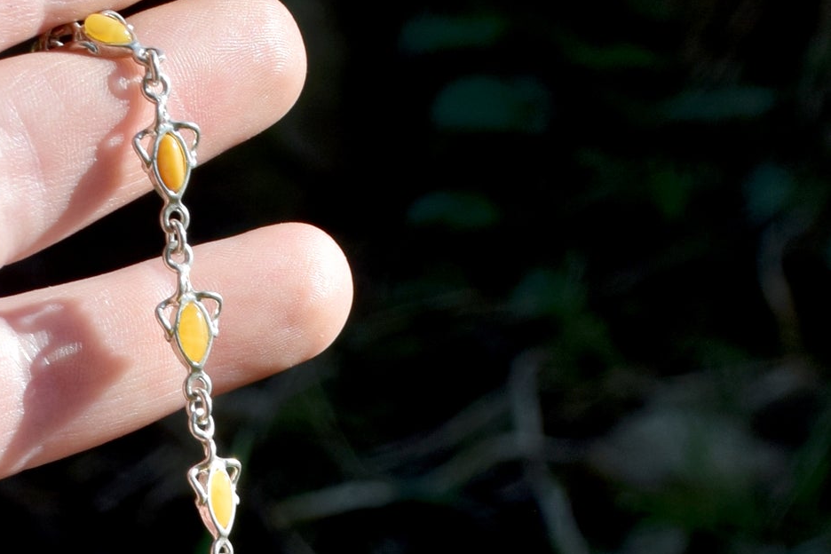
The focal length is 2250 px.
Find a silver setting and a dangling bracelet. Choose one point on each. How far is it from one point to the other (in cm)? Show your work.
Silver setting: pixel (87, 43), depth ≈ 28.0 cm
Dangling bracelet: pixel (219, 513), depth ≈ 27.1 cm
Gap in the image plane ≈ 6.1 cm
Depth gap = 28.0 − 27.1 = 0.9 cm
Distance = √(gap in the image plane² + depth gap²) = √(6.1² + 0.9²) = 6.2 cm
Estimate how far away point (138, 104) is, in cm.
28.0
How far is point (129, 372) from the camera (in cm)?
28.2
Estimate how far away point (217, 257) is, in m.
0.28
